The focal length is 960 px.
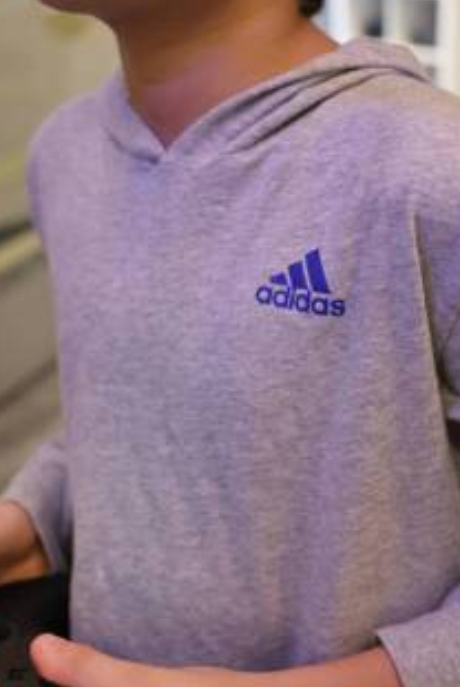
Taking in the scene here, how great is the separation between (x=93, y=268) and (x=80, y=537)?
17cm

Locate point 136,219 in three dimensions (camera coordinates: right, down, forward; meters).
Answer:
(-0.05, -0.07, 0.56)

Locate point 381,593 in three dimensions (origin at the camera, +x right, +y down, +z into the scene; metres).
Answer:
(0.08, 0.13, 0.52)

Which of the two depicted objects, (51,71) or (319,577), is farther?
(51,71)

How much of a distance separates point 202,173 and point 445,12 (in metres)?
2.57

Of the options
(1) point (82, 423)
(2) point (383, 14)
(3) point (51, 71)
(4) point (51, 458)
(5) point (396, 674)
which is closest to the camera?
(5) point (396, 674)

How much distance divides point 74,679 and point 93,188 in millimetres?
286

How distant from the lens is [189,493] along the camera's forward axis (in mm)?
533

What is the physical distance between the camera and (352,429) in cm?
49

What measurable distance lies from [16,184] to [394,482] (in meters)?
1.97

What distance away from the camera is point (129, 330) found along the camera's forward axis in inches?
21.4

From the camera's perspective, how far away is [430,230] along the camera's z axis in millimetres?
447

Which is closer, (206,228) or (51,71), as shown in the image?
(206,228)

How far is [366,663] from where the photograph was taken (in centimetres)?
48

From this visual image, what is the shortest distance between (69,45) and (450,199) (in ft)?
6.92

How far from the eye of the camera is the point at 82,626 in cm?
61

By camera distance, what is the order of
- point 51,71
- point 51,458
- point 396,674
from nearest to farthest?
point 396,674, point 51,458, point 51,71

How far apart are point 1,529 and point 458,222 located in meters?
0.40

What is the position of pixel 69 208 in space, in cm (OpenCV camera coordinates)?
(-10, -9, 61)

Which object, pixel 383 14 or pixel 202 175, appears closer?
pixel 202 175

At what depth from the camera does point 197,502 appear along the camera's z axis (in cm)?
53

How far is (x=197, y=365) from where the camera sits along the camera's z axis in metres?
0.51

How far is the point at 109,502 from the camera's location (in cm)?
57
